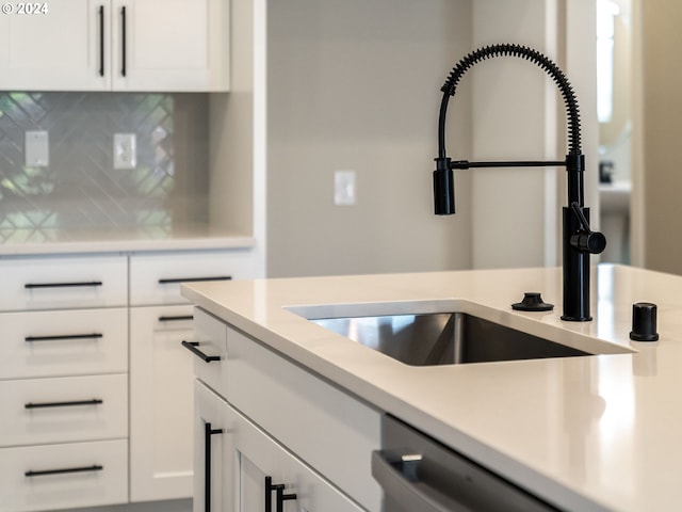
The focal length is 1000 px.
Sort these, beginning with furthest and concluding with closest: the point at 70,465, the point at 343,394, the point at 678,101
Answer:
1. the point at 678,101
2. the point at 70,465
3. the point at 343,394

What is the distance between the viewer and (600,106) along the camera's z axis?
7422 mm

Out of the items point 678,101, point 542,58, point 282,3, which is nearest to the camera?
point 542,58

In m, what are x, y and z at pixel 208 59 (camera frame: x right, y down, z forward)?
(-0.44, -0.65, 3.28)

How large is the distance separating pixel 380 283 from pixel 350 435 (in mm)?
839

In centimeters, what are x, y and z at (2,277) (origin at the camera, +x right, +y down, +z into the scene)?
(-97, 6, 287)

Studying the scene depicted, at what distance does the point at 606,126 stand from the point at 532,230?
4.38 metres

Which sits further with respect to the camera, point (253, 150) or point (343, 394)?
point (253, 150)

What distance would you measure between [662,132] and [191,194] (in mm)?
2057

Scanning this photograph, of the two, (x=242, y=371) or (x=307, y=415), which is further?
(x=242, y=371)

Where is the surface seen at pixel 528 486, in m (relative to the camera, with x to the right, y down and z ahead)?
(0.15, 0.19, 0.81)

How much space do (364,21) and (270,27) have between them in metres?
0.36

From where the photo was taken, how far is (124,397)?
300 cm

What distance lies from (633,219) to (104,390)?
2573 millimetres

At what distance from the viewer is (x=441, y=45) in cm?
375

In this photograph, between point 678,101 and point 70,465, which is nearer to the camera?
point 70,465

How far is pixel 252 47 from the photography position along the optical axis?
10.2 feet

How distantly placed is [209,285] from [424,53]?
1942 millimetres

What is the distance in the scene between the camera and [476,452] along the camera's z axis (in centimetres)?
88

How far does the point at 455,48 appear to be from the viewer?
377 centimetres

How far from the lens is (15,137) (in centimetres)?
348

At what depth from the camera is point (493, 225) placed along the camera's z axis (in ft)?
12.0

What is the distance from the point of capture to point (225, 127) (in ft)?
11.3
